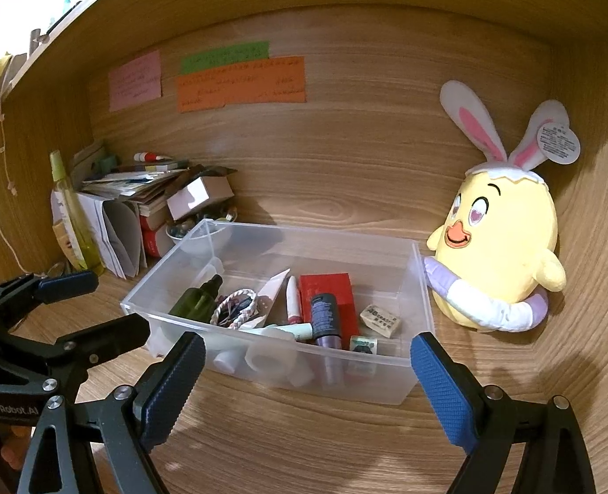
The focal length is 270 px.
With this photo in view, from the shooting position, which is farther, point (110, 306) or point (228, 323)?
point (110, 306)

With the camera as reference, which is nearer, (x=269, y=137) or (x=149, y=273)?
(x=149, y=273)

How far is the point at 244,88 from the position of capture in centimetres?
32.0

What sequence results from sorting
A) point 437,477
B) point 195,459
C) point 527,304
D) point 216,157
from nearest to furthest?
point 437,477 < point 195,459 < point 527,304 < point 216,157

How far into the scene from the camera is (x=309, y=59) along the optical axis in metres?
0.28

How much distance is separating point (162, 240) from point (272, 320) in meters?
0.22

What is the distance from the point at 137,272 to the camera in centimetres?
35.7

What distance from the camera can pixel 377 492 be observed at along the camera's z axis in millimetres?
131

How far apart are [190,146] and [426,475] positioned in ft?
1.64

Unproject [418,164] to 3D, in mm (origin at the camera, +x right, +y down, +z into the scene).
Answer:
(145, -107, 314)

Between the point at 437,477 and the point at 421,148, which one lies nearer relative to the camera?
the point at 437,477

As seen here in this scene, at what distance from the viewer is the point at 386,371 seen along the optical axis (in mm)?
165

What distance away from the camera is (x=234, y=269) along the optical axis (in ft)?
1.16

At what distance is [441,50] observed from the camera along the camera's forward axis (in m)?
0.23

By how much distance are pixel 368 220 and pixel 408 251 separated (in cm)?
10.0

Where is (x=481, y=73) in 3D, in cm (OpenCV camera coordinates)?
(21.0, -21.3, 22.4)

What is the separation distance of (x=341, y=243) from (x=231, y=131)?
0.23 meters

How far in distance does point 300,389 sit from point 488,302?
0.18m

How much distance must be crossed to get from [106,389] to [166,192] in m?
0.26

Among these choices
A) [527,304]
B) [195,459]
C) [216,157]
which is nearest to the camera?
[195,459]

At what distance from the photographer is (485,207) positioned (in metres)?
0.21

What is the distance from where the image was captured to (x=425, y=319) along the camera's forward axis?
18.9cm

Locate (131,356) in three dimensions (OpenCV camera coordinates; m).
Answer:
(-0.188, 0.116, 0.234)
